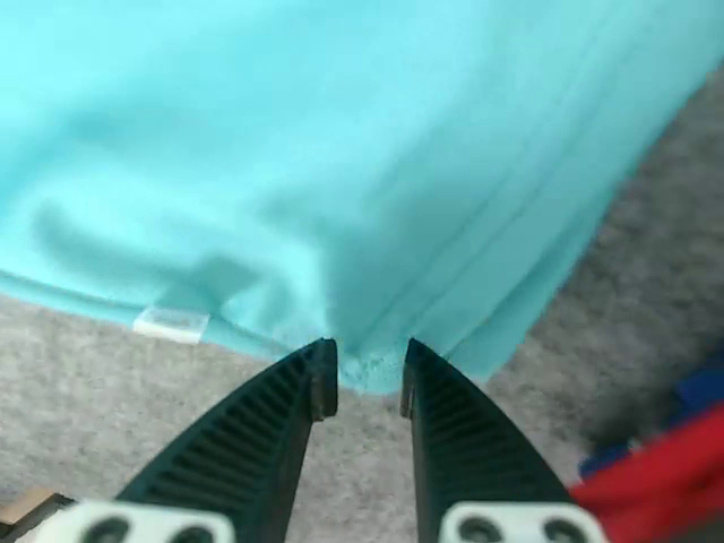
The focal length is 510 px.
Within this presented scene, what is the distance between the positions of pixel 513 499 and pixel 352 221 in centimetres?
6.5

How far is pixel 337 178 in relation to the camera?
113 millimetres

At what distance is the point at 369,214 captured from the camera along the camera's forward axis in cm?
11.7

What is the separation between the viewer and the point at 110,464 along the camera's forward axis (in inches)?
7.42

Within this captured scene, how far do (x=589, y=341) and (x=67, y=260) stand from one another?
132 mm

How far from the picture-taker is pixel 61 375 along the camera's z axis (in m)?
0.162

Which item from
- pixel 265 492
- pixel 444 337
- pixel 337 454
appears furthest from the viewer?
pixel 337 454

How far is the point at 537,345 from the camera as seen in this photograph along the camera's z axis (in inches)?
5.21

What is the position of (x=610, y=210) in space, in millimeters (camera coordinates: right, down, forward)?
(53, -11, 108)

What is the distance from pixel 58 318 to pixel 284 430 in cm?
8.8

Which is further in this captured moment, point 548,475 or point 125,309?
point 125,309

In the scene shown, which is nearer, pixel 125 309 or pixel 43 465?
pixel 125 309

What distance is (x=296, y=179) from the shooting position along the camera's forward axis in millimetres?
115

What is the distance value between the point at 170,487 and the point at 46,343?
98mm

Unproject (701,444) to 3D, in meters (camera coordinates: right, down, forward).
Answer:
(0.073, 0.038, 0.108)

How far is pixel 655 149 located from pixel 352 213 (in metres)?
0.062

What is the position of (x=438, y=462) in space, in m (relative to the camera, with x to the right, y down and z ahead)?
(0.014, 0.034, 0.089)

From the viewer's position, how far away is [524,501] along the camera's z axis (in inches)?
3.12

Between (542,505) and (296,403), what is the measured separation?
0.050 metres

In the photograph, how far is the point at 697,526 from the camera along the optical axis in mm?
102

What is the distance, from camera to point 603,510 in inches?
4.77

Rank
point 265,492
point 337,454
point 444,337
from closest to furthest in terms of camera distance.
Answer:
point 265,492, point 444,337, point 337,454

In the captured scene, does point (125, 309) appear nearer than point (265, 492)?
No
